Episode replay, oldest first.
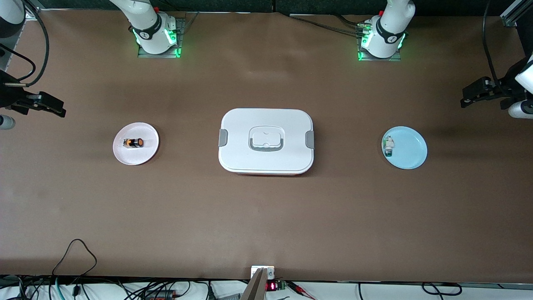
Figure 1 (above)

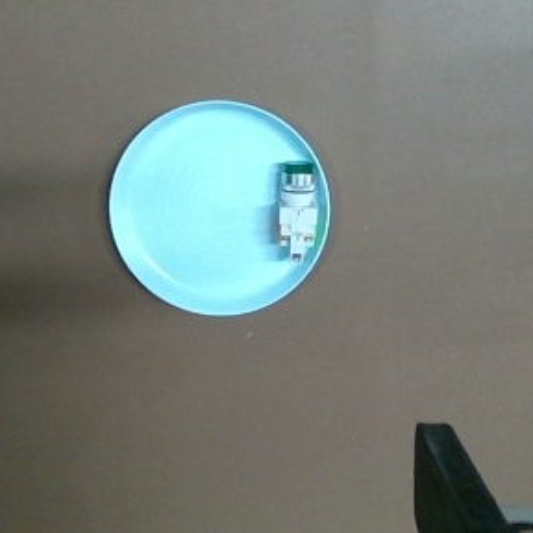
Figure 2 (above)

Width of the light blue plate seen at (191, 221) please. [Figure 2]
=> Approximately 18.7 centimeters.
